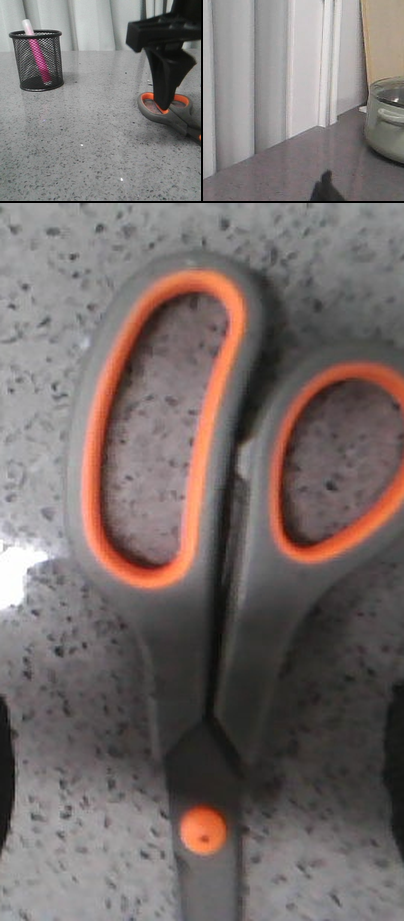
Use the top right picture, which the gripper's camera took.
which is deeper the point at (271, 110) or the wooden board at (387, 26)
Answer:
The wooden board at (387, 26), it's more distant.
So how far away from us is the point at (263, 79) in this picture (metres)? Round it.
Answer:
Maybe 0.98 m.
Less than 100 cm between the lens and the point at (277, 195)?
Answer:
yes
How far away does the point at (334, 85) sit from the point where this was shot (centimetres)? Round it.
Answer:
The camera is 115 cm from the point at (334, 85).
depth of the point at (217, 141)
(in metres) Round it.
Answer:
Roughly 0.92 m.
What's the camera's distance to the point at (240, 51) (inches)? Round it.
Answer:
Roughly 35 in.
